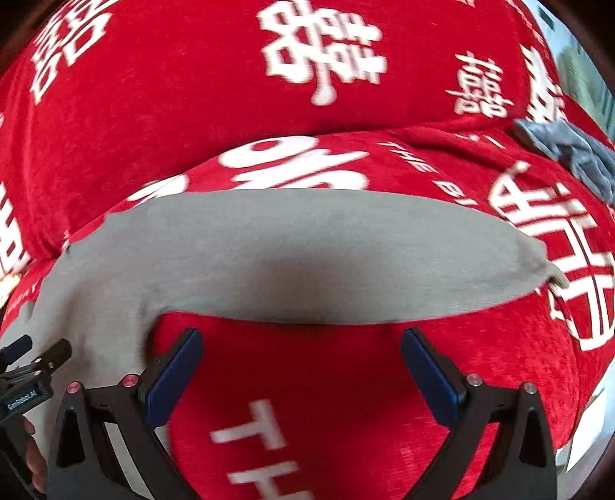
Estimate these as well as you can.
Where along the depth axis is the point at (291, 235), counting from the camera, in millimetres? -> 188 millimeters
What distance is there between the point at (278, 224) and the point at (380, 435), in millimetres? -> 174 millimeters
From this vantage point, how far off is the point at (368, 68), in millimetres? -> 250 millimeters
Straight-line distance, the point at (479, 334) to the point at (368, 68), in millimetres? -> 356 millimeters
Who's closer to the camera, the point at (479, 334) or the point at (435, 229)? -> the point at (479, 334)
